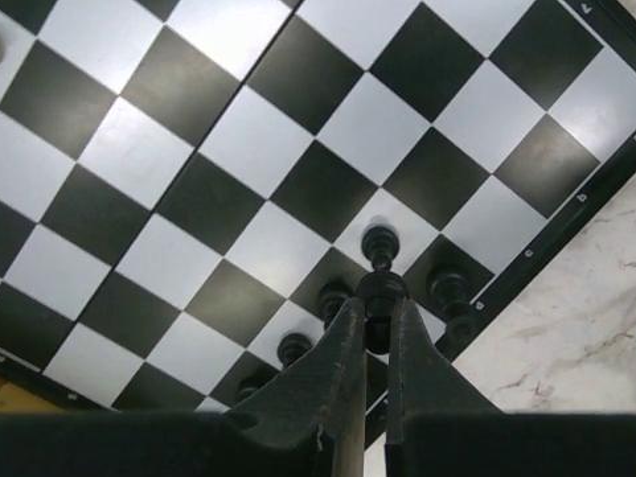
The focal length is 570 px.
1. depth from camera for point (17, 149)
Roughly 9.2 inches.
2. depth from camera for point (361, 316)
Roughly 5.0 inches.
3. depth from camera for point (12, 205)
Roughly 9.5 inches.
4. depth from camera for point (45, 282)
Roughly 10.0 inches.
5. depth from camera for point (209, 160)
Roughly 9.0 inches.
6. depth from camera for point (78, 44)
Roughly 8.5 inches.
